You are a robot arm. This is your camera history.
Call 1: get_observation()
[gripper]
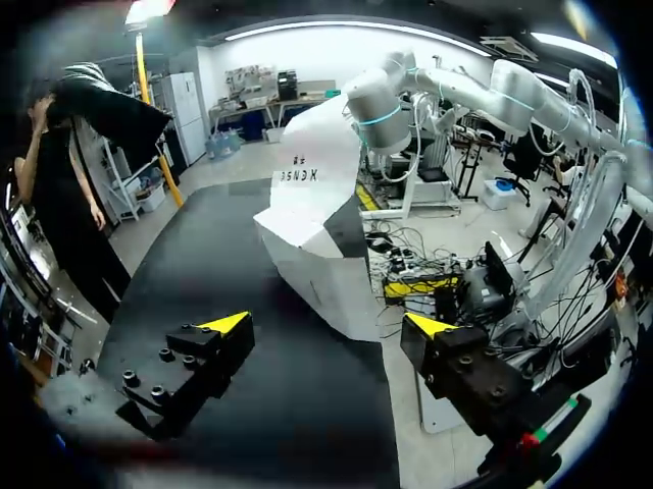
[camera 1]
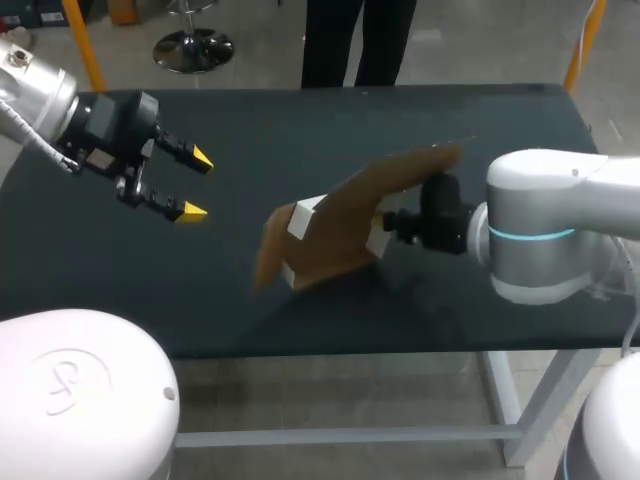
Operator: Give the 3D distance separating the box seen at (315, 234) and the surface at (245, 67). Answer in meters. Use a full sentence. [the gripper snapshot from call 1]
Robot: A straight line from the box seen at (315, 234) to the surface at (245, 67) would be 5.19 m long.
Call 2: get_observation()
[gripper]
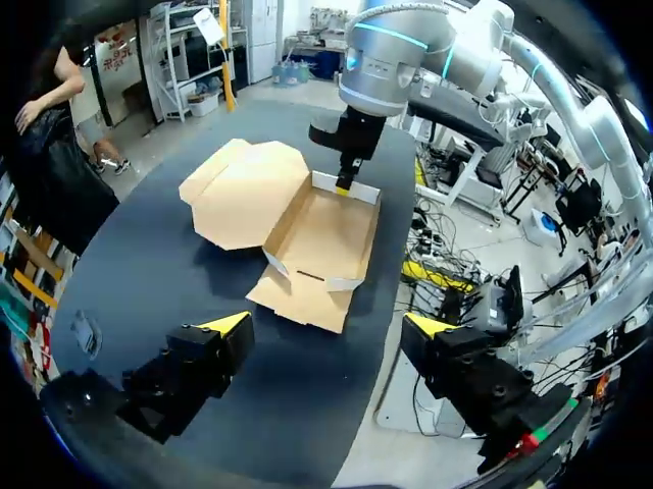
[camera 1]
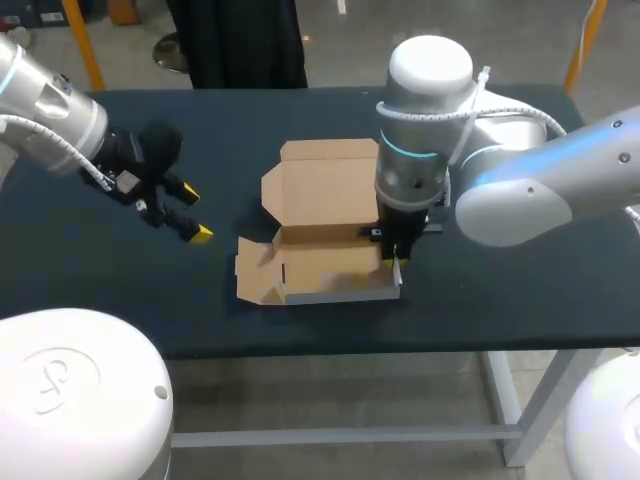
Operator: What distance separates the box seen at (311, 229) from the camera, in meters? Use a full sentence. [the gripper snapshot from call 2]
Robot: Relative to the camera, the box seen at (311, 229) sits at a depth of 0.37 m.
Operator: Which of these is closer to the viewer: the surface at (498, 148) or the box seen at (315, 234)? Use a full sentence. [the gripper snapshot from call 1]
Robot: Of the two, the surface at (498, 148) and the box seen at (315, 234), the one nearest the camera is the box seen at (315, 234).
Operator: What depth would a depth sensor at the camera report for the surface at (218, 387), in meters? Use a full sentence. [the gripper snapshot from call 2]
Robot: In camera coordinates, the surface at (218, 387) has a depth of 0.07 m.
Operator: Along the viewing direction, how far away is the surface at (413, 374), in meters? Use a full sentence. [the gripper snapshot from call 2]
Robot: The distance between the lens and the surface at (413, 374) is 0.80 m.
